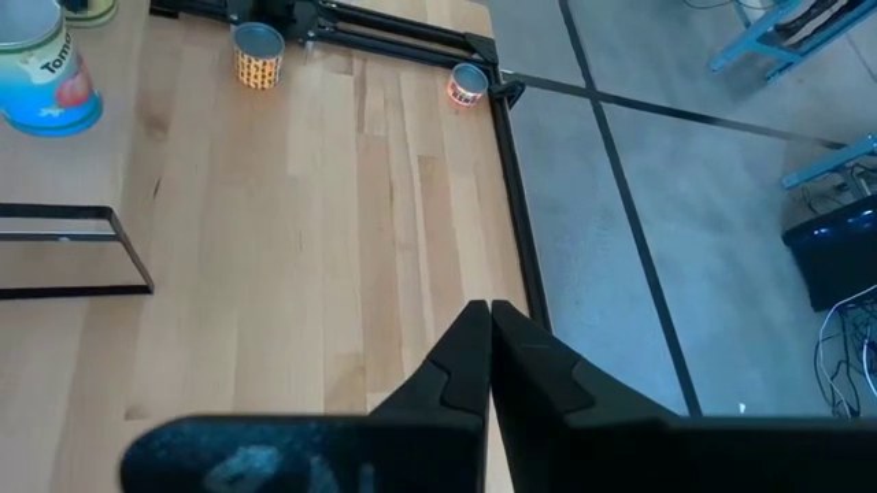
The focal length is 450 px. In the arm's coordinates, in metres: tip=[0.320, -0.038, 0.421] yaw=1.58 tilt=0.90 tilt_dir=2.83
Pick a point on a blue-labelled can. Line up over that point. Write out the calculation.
Blue-labelled can: pixel (48, 69)
Spot straight below the gripper: (302, 433)
Error right in the image ≈ -0.227 m
Error up in the image ≈ 0.217 m
Image right, in the arm's axes = (cos(yaw), sin(yaw)) = (cos(1.58), sin(1.58)) = (-0.009, 1.000)
Image up, in the arm's axes = (-sin(yaw), cos(yaw)) = (-1.000, -0.009)
Move = error right × image right + error up × image up = -0.227 × (-0.009, 1.000) + 0.217 × (-1.000, -0.009) = (-0.215, -0.229) m
New position = tip + move = (0.320, -0.038) + (-0.215, -0.229) = (0.105, -0.267) m
Length of the move = √((-0.215)² + (-0.229)²) = 0.314 m
Lined up before the move (within 0.02 m)? 0.314 ≥ 0.02, so no
